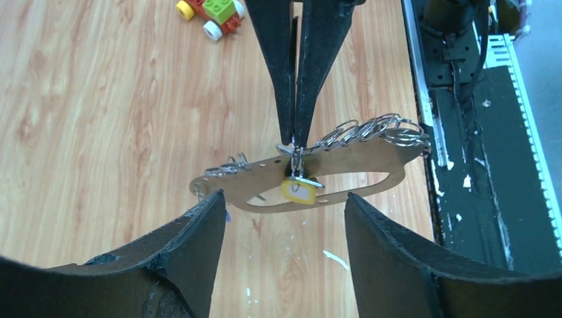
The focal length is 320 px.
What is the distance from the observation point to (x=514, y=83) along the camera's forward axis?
399 mm

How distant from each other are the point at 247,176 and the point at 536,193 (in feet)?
1.16

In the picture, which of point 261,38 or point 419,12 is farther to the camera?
point 419,12

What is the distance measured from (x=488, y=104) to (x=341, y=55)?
0.20m

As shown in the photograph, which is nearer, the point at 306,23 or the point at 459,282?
the point at 459,282

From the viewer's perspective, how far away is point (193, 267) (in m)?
0.10

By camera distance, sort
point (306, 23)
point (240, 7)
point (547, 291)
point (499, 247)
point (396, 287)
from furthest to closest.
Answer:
point (240, 7) → point (499, 247) → point (306, 23) → point (396, 287) → point (547, 291)

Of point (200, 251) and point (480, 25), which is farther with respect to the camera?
point (480, 25)

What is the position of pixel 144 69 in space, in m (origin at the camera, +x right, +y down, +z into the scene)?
(-0.203, -0.133, 0.481)

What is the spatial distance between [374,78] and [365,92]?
0.081ft

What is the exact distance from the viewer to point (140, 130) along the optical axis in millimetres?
448

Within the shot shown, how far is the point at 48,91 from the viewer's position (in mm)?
491

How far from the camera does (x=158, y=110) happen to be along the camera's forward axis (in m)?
0.46

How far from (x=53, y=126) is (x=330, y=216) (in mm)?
416

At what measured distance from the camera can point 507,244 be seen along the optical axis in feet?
1.12

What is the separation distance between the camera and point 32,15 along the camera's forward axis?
1.793 ft

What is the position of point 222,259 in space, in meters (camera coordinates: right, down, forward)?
(-0.069, 0.118, 0.380)

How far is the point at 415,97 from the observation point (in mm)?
421

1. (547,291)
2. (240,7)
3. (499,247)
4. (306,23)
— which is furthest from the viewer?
(240,7)

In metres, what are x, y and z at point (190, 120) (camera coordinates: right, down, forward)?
(-0.125, -0.053, 0.443)

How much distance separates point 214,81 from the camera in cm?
45.8

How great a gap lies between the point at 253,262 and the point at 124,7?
0.46m

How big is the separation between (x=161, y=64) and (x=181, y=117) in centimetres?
9.7
